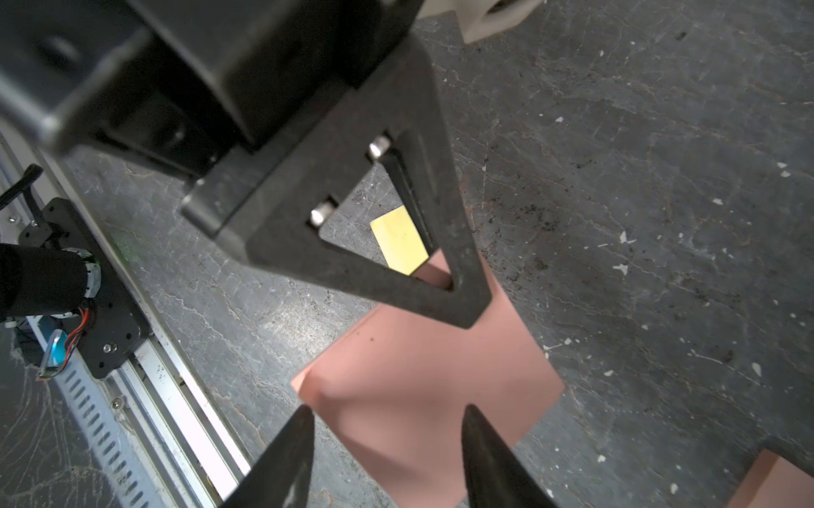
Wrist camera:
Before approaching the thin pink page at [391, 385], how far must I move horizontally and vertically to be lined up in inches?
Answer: Aligning the claw with the thin pink page at [391, 385] in the gripper frame takes 0.0 in left and 0.3 in up.
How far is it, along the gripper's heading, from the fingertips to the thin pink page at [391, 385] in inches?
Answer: Depth-wise, along the approach, the thin pink page at [391, 385] lies in front of the fingers by 0.2 in.
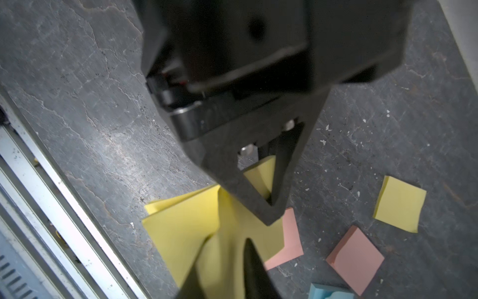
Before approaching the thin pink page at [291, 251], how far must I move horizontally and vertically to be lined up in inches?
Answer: Aligning the claw with the thin pink page at [291, 251] in the gripper frame takes 3.9 in right and 6.9 in down.
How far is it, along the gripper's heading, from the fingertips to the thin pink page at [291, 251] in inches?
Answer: Depth-wise, along the approach, the thin pink page at [291, 251] lies in front of the fingers by 4.5 in.
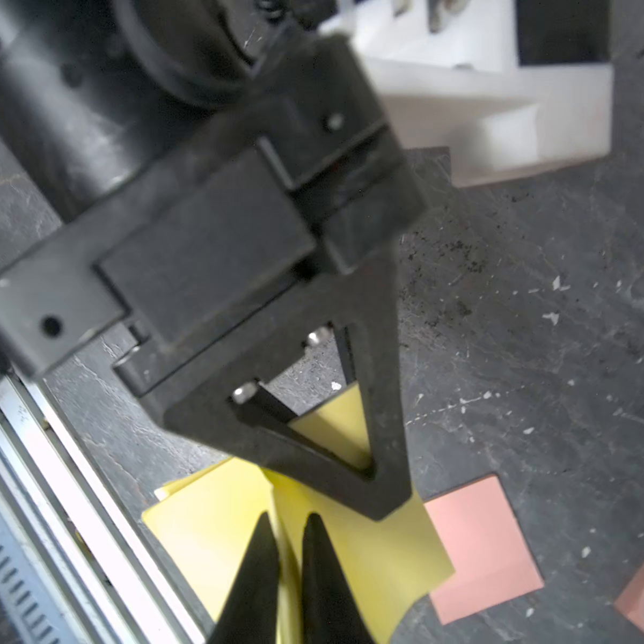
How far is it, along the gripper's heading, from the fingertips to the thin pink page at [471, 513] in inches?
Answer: Depth-wise, along the approach, the thin pink page at [471, 513] lies in front of the fingers by 4.7 in.
